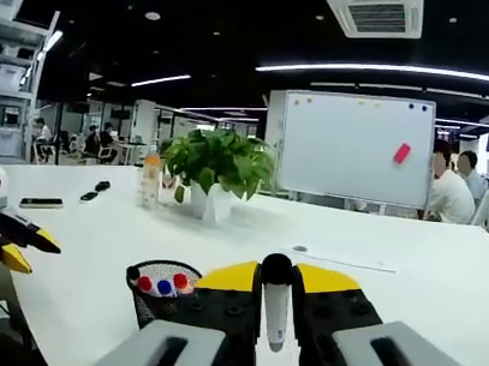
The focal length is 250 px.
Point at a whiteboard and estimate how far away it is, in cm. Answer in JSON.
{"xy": [343, 139], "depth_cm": 139.8}
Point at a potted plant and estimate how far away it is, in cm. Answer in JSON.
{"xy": [220, 157], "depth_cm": 74.6}
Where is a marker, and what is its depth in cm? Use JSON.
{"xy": [276, 265], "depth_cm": 11.4}
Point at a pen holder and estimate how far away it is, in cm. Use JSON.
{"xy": [150, 307], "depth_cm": 20.4}
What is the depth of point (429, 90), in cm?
439.1
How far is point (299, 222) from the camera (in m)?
0.880
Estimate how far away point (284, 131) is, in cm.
154.7
